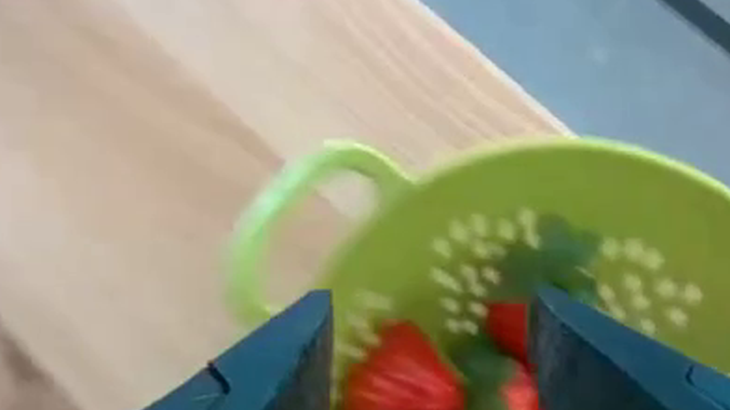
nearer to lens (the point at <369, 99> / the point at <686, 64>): the point at <369, 99>
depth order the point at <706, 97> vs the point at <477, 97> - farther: the point at <706, 97>
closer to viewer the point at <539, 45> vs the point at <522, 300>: the point at <522, 300>
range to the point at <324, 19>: 24.8 centimetres
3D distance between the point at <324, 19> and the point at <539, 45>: 130.2 centimetres
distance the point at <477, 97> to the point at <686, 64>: 145.0 centimetres
